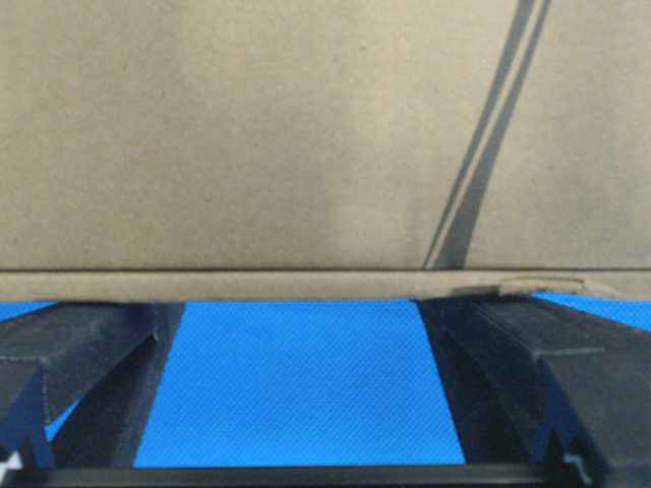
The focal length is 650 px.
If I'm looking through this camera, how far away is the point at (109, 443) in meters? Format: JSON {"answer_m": 0.116}
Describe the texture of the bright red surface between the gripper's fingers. The surface is blue, not red, with a fine dotted texture.
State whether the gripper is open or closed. Open
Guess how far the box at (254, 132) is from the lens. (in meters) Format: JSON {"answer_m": 0.094}
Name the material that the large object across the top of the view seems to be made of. Cardboard
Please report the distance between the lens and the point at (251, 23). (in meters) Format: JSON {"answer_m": 0.107}
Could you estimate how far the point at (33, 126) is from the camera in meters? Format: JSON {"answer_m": 0.093}
